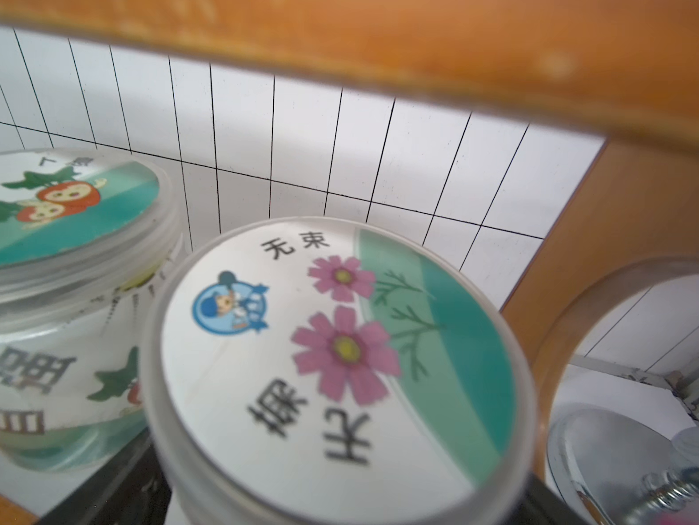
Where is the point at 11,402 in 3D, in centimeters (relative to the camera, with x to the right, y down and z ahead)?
(-9.7, 3.8, 7.4)

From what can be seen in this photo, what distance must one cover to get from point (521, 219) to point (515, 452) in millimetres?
371

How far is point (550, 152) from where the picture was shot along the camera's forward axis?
1.102 ft

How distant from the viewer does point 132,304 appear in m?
0.083

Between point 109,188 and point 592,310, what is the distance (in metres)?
0.161

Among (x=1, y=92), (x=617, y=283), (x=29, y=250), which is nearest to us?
(x=29, y=250)

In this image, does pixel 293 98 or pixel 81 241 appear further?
pixel 293 98

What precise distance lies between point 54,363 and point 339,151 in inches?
12.93

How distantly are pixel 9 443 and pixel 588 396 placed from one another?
0.497 metres

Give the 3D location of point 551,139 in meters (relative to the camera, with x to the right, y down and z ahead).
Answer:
(0.201, -0.116, 0.328)

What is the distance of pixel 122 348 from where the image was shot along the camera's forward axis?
0.281 feet

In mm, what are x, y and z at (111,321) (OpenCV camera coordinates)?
(-70, 16, 80)

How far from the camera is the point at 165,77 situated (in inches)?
13.19

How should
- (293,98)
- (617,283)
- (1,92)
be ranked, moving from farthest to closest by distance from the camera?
(1,92) → (293,98) → (617,283)

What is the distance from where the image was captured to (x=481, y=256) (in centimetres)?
40.7

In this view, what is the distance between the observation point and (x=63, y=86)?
35.3 centimetres

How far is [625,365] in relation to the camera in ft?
1.528

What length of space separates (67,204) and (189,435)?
0.256 ft

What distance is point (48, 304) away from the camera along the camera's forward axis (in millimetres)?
66

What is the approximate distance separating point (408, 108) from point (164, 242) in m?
0.304

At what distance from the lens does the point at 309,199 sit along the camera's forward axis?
394 millimetres

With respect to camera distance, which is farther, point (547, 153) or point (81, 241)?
point (547, 153)

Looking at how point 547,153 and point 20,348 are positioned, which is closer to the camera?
point 20,348
